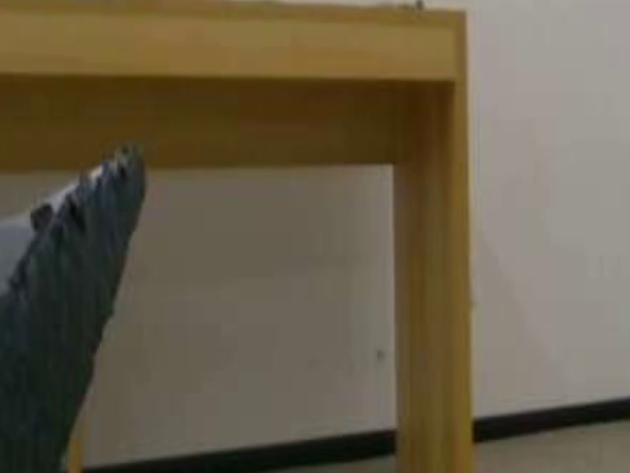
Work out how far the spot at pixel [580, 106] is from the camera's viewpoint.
Its depth is about 182.7 cm.
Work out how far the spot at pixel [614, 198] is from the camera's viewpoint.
Its depth is about 185.6 cm.
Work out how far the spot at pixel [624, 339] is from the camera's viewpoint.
Its depth is about 187.3 cm.
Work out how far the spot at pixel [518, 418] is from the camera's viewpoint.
Its depth is about 182.3 cm.
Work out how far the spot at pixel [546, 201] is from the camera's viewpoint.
Its depth is about 182.2 cm.
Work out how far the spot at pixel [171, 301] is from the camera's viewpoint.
Its depth is about 169.2 cm.
